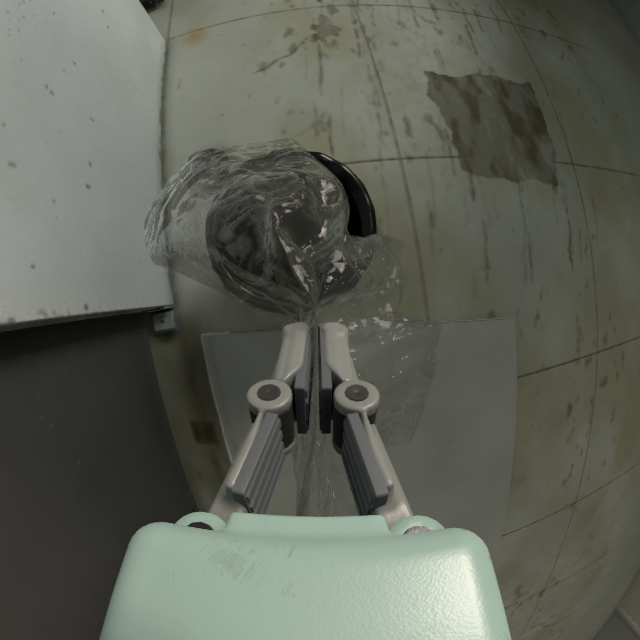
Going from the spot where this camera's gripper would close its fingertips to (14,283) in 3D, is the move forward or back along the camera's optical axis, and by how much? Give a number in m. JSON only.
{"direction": "forward", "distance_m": 0.118}

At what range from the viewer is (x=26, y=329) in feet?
1.016

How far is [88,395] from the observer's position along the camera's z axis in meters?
0.427

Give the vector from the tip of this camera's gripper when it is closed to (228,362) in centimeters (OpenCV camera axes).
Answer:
(-21.7, 8.3, 59.9)

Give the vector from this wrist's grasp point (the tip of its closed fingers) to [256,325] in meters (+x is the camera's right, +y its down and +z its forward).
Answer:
(-0.146, -0.006, 0.594)

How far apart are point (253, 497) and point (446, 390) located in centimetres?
75.6

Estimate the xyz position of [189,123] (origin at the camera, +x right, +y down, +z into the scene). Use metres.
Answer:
(-0.346, -0.522, 0.682)

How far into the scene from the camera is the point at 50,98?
27.1 cm

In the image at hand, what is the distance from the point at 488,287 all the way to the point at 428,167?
335mm

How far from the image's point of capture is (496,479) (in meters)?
0.766

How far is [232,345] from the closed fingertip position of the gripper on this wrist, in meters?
0.631

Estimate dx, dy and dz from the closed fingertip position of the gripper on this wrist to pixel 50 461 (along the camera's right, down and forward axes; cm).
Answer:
(-37.9, 18.2, 16.8)

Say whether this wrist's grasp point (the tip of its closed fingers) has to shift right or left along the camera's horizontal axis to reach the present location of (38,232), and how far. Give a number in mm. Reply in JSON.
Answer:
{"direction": "left", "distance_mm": 374}

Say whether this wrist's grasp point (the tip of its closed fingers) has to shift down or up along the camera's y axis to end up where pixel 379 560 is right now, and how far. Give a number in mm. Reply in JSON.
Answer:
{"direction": "down", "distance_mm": 22}

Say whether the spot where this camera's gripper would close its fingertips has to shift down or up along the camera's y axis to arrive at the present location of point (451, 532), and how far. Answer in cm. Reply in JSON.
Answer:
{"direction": "down", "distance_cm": 2.1}

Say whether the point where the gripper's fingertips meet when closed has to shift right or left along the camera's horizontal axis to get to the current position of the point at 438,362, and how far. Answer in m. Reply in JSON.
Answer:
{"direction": "right", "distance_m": 0.291}

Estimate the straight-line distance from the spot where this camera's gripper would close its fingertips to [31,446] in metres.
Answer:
0.436

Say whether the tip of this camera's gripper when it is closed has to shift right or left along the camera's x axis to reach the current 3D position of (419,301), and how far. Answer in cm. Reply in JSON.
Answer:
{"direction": "right", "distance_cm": 23.7}

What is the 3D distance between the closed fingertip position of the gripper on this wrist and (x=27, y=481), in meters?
0.439

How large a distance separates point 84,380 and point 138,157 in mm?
491
